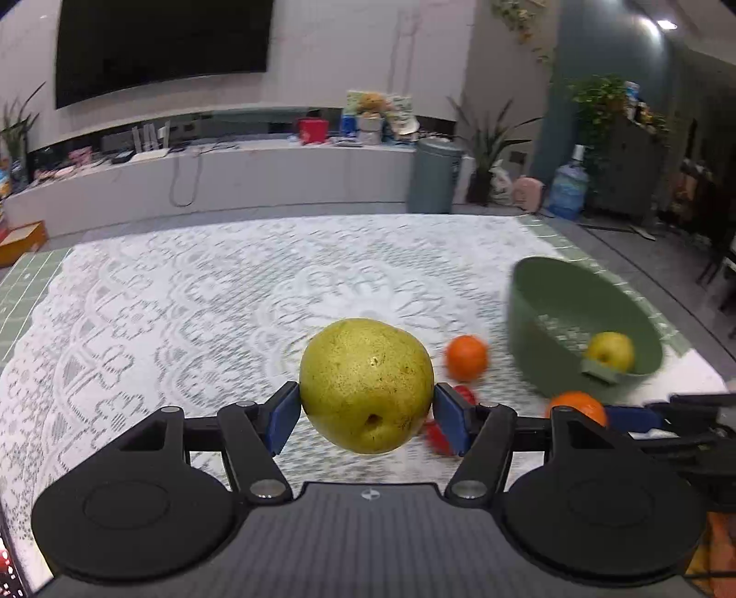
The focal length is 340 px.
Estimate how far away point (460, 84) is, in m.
1.777
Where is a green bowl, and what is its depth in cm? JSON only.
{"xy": [560, 304], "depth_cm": 39.3}
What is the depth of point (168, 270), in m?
0.407
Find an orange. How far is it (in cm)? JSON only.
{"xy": [466, 356], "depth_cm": 29.9}
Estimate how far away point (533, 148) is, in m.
2.193
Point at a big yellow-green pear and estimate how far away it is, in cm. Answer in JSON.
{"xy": [366, 376], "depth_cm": 12.3}
